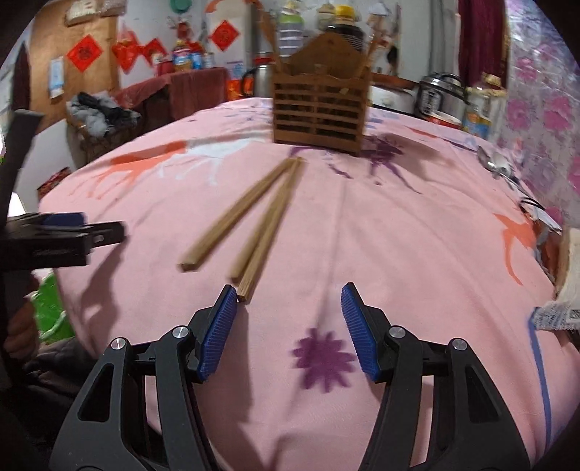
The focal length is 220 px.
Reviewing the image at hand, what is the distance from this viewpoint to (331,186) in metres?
0.23

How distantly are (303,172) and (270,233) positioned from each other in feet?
0.36

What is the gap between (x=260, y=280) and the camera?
13.6 cm

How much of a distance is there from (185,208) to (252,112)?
46.6cm

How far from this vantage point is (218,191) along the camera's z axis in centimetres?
22.1

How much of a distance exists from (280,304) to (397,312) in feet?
0.23

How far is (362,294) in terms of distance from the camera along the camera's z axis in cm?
12.6

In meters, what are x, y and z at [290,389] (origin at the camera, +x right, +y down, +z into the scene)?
(0.000, 0.072, 0.083)

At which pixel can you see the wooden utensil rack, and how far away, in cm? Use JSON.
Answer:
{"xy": [319, 109], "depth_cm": 28.5}

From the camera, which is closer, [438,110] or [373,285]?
[373,285]

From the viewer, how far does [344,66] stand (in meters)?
0.27

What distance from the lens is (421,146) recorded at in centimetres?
35.4

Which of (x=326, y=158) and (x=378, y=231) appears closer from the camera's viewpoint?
(x=378, y=231)

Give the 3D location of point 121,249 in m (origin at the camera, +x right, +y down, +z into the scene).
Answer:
(-0.144, 0.015, 0.151)

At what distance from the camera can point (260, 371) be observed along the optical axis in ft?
0.30

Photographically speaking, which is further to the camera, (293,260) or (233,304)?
(293,260)

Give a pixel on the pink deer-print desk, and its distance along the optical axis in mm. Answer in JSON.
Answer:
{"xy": [399, 236], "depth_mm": 167}

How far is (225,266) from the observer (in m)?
0.14

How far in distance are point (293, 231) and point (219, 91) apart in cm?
224.6
